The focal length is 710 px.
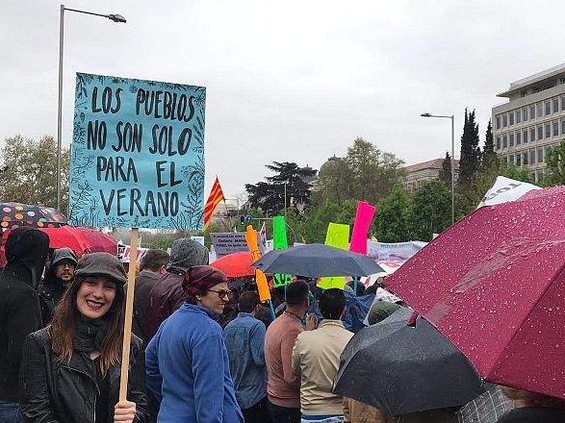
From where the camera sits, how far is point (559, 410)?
1639 millimetres

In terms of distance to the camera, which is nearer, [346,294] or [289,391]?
[289,391]

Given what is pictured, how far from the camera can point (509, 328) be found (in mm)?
1525

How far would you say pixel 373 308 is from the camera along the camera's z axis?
5.48m

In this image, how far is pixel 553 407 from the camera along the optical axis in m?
1.66

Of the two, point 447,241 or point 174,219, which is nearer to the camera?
point 447,241

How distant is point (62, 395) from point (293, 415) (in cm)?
271

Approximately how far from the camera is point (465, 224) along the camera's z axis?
2147mm

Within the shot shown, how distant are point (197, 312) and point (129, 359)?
1.02 metres

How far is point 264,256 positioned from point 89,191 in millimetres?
5092

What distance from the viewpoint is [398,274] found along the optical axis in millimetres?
2228

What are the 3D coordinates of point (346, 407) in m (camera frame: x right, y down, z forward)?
(0.40, 1.25, 4.46)

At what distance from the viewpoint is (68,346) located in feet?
10.5

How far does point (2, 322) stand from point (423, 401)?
252 cm

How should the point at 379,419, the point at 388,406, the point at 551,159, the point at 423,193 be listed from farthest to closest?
the point at 423,193 > the point at 551,159 > the point at 379,419 > the point at 388,406

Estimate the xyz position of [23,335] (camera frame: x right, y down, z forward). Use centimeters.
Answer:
(-153, 73, 416)

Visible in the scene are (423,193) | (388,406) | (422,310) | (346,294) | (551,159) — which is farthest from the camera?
(423,193)

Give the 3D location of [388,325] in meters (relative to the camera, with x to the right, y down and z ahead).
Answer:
(0.58, 0.63, 3.87)

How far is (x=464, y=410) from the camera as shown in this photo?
3.49 meters

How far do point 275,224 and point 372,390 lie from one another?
21.6ft

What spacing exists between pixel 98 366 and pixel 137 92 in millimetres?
1469

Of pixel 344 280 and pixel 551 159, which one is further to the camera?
pixel 551 159

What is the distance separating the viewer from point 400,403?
345cm
